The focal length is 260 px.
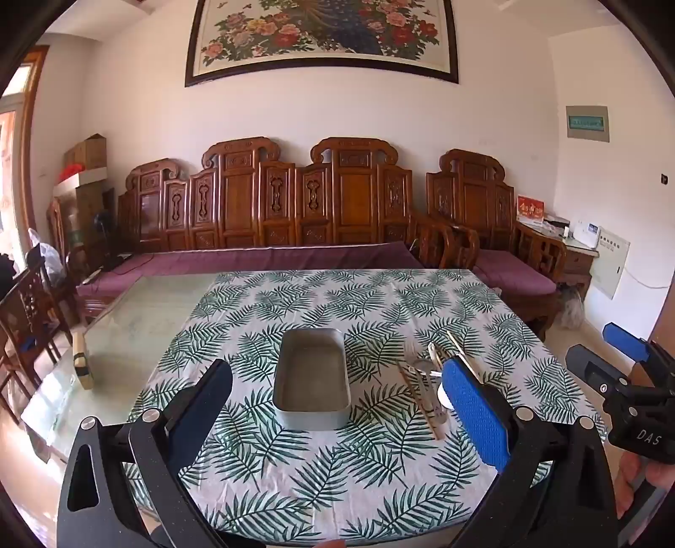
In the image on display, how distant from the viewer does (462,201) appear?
58.57 inches

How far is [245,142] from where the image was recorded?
1342mm

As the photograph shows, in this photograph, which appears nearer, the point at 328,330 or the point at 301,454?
the point at 301,454

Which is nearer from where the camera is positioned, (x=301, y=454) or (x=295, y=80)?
(x=301, y=454)

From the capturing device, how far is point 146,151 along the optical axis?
4.275ft

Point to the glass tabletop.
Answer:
(139,321)

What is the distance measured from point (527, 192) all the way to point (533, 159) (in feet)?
0.931

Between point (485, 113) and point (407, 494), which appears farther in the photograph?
point (485, 113)

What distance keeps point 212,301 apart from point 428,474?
2.319 ft

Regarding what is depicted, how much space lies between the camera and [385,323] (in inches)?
25.32

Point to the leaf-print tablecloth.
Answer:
[338, 464]

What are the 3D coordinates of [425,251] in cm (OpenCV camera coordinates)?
(44.6, -17.8, 125.3)

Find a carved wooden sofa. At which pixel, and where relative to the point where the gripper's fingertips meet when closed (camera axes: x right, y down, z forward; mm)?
[304, 219], offset (-194, -433, 1364)

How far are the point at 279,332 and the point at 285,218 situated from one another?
40.91 inches

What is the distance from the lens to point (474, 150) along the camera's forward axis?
1413mm

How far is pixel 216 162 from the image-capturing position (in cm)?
137.7

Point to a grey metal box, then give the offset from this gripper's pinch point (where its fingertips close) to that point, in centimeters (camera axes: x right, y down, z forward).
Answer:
(311, 380), offset (-4.9, 14.3, 34.3)

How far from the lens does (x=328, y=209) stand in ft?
4.878

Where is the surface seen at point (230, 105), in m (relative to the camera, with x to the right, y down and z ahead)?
(-0.681, -1.160, 1.256)

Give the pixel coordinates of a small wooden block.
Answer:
(82,358)

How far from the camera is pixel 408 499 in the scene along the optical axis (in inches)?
10.23

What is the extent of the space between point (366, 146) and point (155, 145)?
4.832 ft
